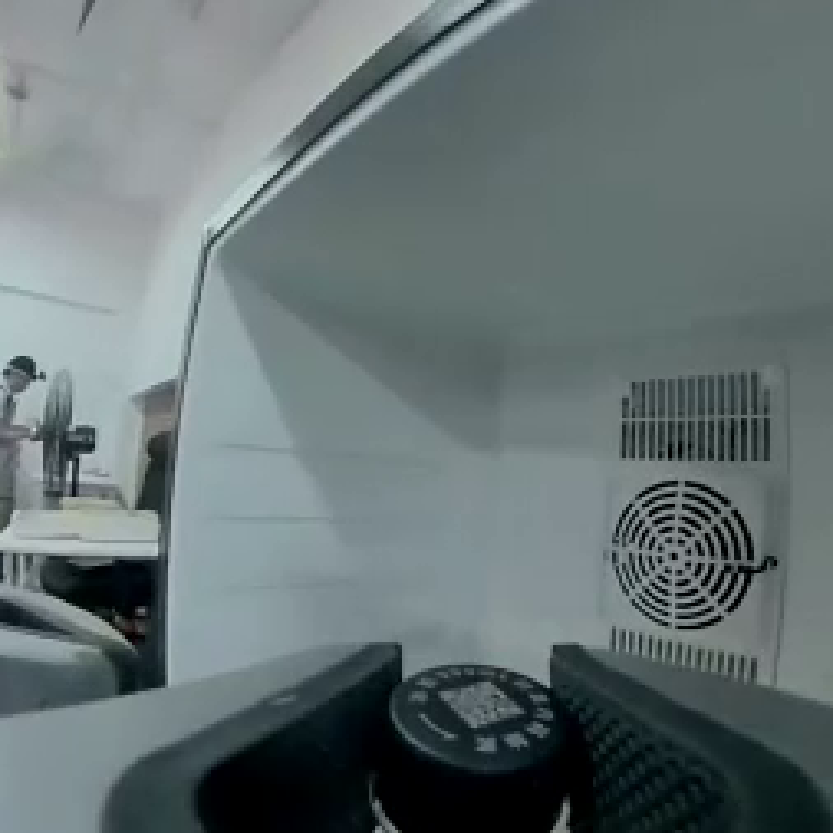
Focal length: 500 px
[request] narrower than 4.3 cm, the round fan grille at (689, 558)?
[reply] No.
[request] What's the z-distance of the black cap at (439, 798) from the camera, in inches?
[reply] About 2.8 in.
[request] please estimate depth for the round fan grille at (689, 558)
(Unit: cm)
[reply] About 25.5 cm.
